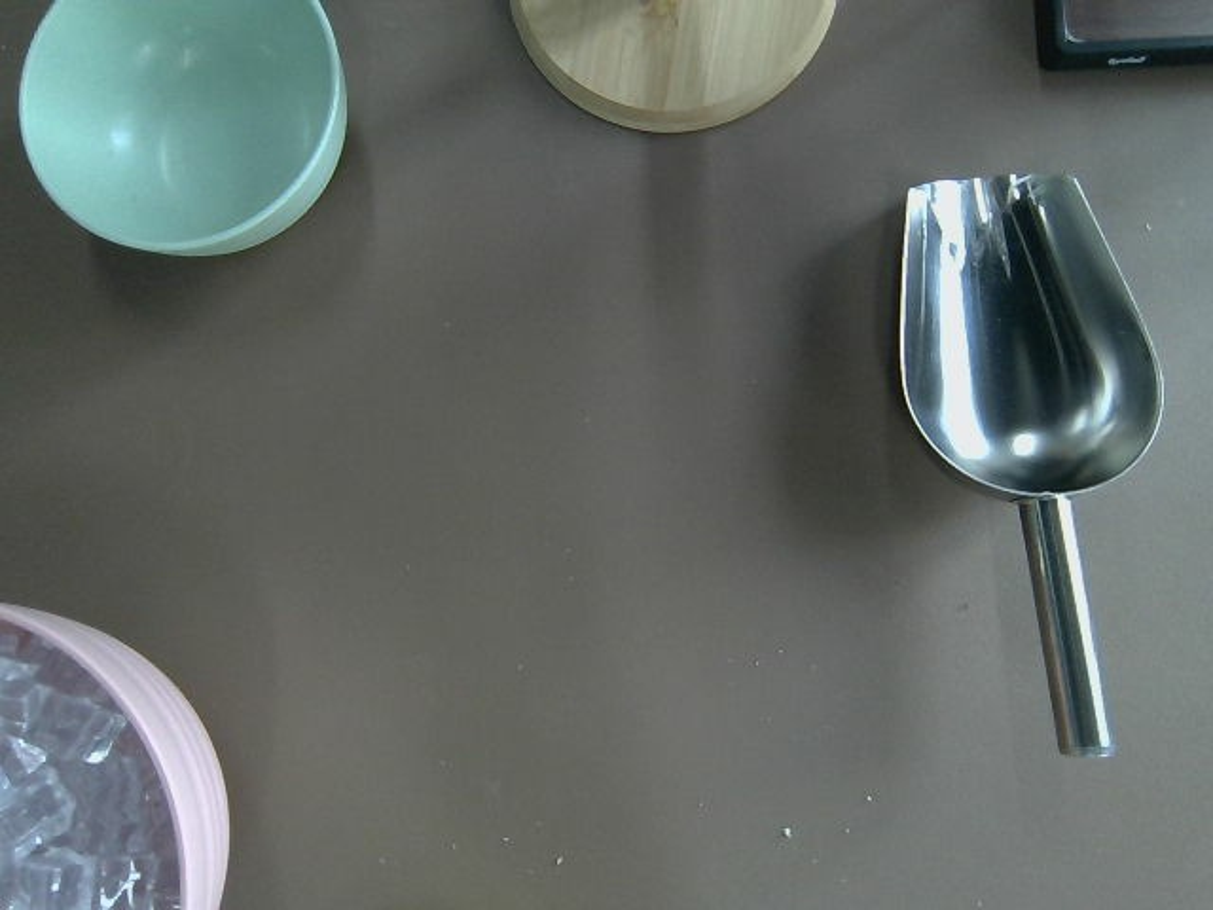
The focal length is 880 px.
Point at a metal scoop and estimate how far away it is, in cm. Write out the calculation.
Pixel: (1033, 389)
Edge pixels: (980, 485), (1163, 402)
Apparent size = √((1163 − 980)² + (485 − 402)²) = 201 px
True size ≈ 7.5 cm
Distance from the camera = focal length × true size / apparent size = 880 × 7.5 / 201 = 32.8 cm
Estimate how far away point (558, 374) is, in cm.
39.2
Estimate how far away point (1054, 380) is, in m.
0.349
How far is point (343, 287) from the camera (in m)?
0.401
